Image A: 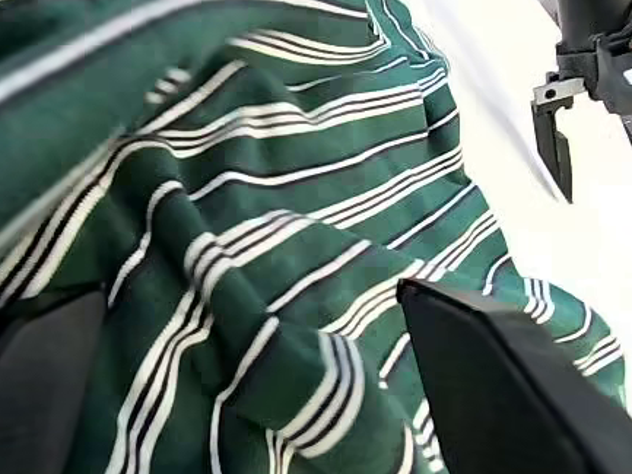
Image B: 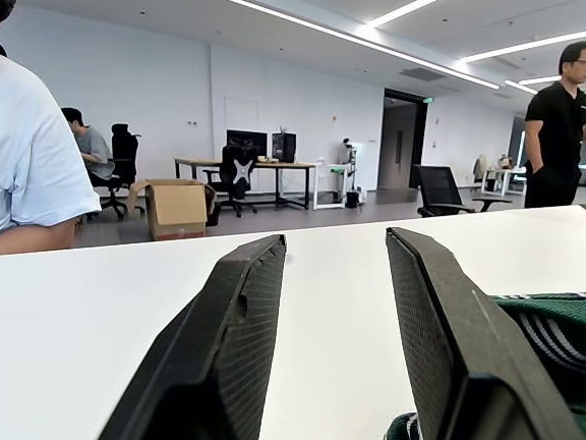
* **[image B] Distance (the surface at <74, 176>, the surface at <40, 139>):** 3.7 inches
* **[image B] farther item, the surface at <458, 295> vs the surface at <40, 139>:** the surface at <40, 139>
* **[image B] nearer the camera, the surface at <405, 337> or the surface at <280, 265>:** the surface at <405, 337>
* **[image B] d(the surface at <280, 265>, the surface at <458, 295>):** 2.1 inches
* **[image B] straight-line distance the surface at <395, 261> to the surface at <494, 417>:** 1.7 inches
